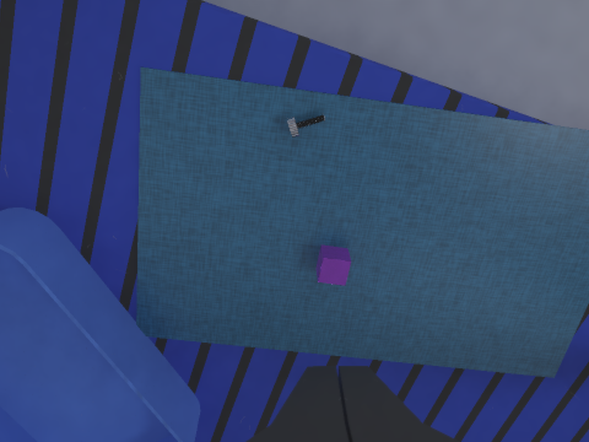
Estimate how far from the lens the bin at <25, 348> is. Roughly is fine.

45 centimetres

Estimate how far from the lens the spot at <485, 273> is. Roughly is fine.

43 centimetres

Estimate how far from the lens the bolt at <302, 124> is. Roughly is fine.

37 centimetres

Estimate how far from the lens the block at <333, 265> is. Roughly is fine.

40 centimetres

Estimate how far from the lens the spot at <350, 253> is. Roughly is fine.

42 centimetres

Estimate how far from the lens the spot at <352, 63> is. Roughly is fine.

36 centimetres

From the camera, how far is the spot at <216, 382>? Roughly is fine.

48 centimetres

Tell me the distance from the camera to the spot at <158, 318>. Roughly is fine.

45 centimetres

